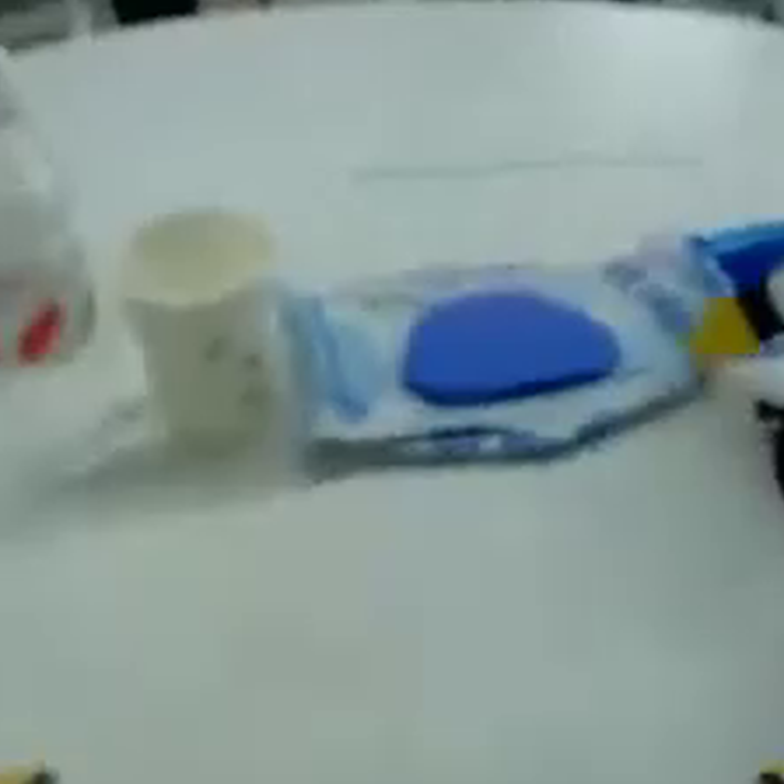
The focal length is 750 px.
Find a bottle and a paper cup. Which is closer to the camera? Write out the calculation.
Bottle: at (5, 250), depth ≈ 22.2 cm
Paper cup: at (201, 267), depth ≈ 27.6 cm
Comparison: 22.2 < 27.6
Closer: bottle
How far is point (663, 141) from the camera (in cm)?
58.1
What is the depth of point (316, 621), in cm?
26.0
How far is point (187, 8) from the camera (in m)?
2.27
